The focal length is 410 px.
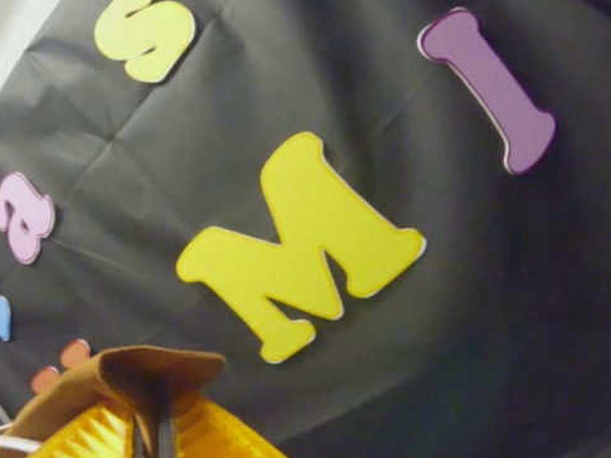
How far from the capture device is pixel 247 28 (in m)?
0.652

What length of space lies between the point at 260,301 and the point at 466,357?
0.372 meters

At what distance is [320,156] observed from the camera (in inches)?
24.41

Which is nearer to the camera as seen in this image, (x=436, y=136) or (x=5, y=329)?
(x=436, y=136)

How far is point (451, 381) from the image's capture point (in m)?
0.616

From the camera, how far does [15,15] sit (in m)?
1.264

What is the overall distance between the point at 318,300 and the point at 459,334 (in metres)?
0.246

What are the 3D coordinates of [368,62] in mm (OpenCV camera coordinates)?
(120, -289, 596)

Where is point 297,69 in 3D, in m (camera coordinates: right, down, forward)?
(0.005, -0.292, 0.629)

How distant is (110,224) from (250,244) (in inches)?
11.94

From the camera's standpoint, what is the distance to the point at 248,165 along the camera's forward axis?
65.3cm

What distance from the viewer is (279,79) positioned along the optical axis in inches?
25.15

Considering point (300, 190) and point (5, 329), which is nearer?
point (300, 190)

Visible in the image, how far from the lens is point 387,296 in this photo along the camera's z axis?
620 mm

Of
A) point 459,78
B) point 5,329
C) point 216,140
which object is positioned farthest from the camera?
point 5,329

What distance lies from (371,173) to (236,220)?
23.4 centimetres

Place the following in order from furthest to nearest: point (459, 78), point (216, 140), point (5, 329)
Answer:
1. point (5, 329)
2. point (216, 140)
3. point (459, 78)

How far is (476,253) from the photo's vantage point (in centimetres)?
58.9

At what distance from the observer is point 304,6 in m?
0.612

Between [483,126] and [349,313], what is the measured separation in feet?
1.258

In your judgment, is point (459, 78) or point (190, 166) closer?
point (459, 78)

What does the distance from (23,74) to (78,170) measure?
0.399 meters

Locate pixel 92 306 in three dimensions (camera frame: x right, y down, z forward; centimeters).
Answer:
(-43.2, 19.1, 74.8)
